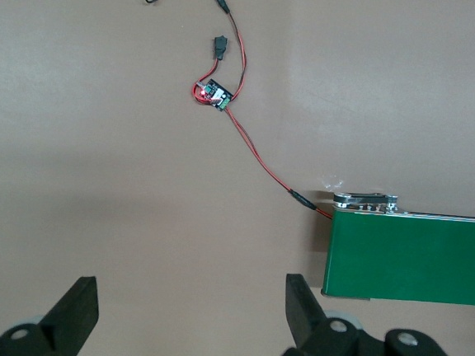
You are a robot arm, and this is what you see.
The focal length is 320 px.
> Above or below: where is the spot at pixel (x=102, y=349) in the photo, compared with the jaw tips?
The spot at pixel (x=102, y=349) appears below the jaw tips in the photo.
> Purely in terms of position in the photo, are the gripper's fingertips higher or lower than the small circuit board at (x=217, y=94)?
In the photo, the gripper's fingertips appear lower than the small circuit board at (x=217, y=94).
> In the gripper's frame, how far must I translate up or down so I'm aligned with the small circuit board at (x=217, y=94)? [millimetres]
The gripper should go 144 millimetres up.
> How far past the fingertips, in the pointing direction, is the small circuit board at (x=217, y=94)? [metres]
That'd be 0.401 metres.
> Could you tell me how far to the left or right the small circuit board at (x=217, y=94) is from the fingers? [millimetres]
Estimate: 16 millimetres to the right.
